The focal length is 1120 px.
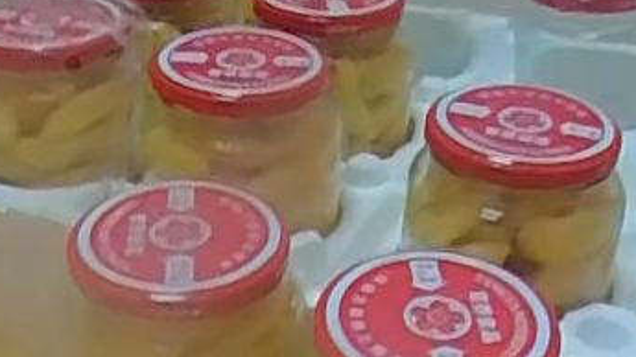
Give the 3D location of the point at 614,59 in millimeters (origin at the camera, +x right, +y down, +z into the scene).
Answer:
(166, -67, 626)

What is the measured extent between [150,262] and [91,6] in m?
0.197

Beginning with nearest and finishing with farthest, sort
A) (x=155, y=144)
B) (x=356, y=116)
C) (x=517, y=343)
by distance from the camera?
(x=517, y=343) → (x=155, y=144) → (x=356, y=116)

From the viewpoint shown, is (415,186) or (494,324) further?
(415,186)

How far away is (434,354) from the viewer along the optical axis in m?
0.317

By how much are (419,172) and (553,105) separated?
2.27 inches

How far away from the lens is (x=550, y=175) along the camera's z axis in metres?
0.389

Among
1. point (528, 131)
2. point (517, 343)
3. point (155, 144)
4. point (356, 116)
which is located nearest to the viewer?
point (517, 343)

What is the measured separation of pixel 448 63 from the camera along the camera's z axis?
2.191 feet

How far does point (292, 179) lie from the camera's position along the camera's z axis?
1.486 ft

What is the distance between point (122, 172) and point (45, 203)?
0.036m

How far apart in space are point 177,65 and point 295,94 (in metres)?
0.052

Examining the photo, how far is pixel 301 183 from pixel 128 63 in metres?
0.088

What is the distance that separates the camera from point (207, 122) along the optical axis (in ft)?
1.434

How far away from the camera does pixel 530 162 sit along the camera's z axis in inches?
15.34

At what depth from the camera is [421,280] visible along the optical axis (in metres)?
0.345

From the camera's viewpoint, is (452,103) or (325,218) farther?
(325,218)

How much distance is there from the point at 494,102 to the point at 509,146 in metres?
0.035

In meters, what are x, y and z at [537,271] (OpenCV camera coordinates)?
(0.079, 0.034, 0.405)

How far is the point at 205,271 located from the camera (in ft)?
1.162

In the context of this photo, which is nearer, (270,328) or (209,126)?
(270,328)

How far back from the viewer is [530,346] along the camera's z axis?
1.045ft

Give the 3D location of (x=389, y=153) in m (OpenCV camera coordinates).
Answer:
(0.035, -0.012, 0.544)
